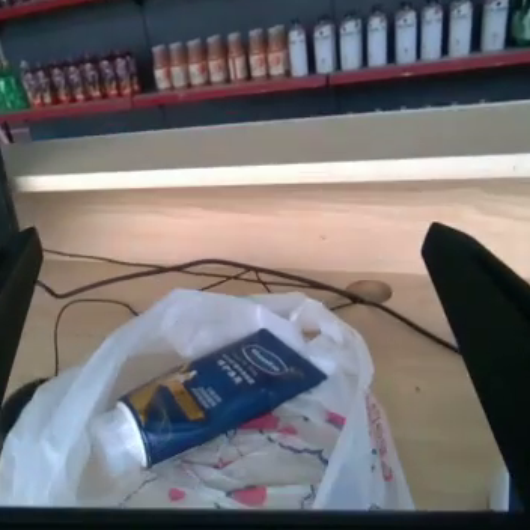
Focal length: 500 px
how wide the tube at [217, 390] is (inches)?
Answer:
2.7 inches
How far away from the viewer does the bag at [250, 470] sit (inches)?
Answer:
15.0 inches
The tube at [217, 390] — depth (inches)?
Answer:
16.5 inches
